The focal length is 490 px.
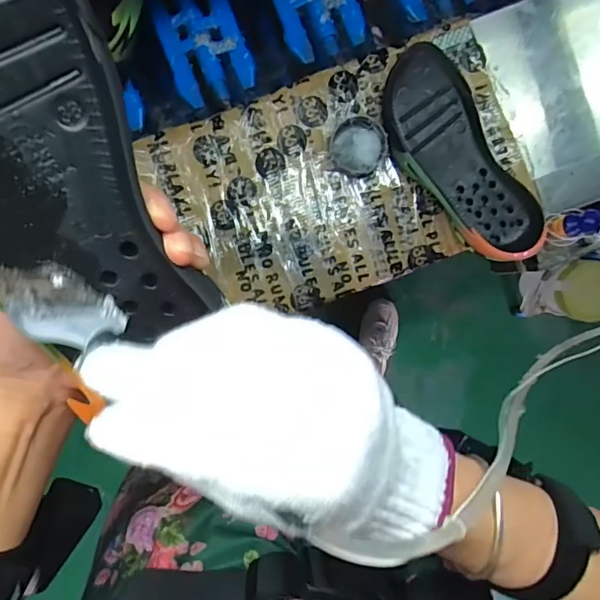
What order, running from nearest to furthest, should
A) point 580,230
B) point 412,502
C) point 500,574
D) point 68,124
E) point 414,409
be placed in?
point 68,124
point 412,502
point 500,574
point 580,230
point 414,409

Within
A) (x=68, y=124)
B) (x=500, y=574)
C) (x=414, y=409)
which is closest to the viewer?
(x=68, y=124)

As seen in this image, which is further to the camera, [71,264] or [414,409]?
[414,409]

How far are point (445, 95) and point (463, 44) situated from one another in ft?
0.226

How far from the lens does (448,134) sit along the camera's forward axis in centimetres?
53.9

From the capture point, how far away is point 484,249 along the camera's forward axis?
21.15 inches

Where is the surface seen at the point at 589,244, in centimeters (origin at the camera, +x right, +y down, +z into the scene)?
(37.0, -7.1, 62.5)

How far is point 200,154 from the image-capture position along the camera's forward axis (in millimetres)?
545

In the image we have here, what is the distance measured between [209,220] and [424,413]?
0.940 metres

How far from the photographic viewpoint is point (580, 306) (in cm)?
62.4

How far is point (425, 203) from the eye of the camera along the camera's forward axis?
1.837 feet

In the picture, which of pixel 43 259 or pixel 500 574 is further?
pixel 500 574

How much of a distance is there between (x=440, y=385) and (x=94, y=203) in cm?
119.6

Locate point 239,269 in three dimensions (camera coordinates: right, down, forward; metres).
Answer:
(-0.069, -0.035, 0.560)

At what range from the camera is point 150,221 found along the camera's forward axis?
216mm

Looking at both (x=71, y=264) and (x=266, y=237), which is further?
(x=266, y=237)

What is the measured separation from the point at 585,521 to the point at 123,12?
0.584 metres

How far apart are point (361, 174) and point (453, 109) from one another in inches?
4.78

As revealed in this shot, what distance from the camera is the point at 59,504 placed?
1.040 ft

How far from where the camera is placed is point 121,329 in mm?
225

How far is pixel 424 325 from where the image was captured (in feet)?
4.246

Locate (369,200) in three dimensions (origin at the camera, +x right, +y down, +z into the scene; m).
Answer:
(0.079, -0.114, 0.559)

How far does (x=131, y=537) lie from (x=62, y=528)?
5.6 centimetres
